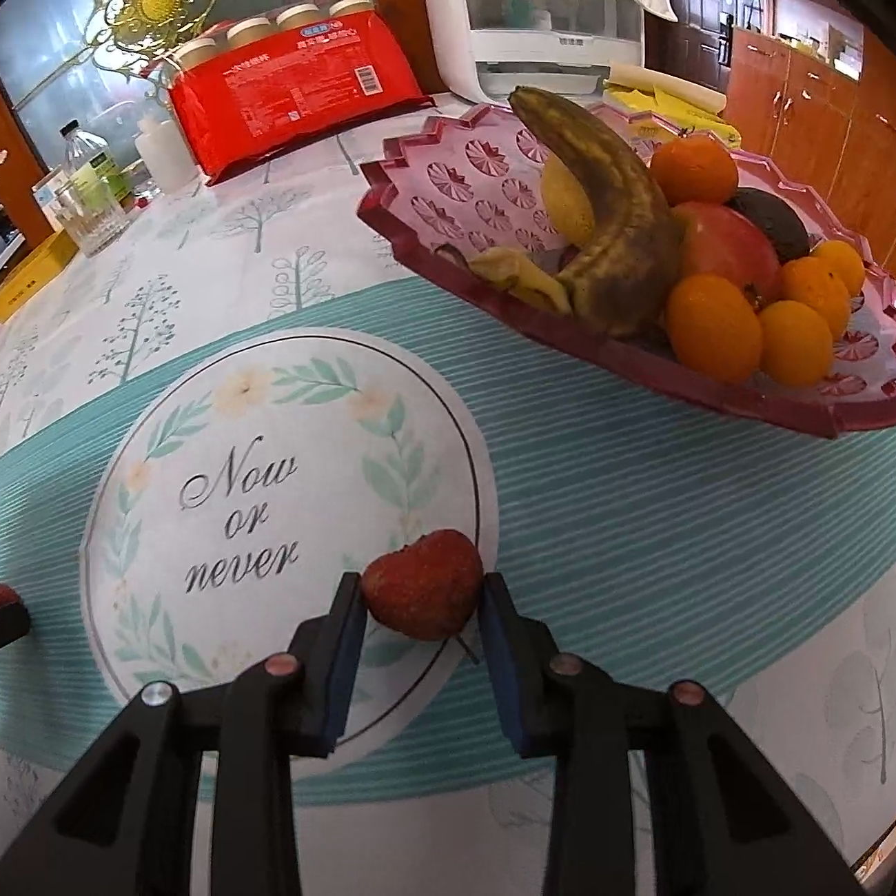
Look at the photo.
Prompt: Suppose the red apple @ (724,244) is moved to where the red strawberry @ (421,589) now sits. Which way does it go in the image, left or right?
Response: left

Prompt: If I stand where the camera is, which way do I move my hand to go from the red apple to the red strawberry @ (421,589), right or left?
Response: left

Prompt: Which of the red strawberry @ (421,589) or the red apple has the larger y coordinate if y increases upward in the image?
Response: the red apple

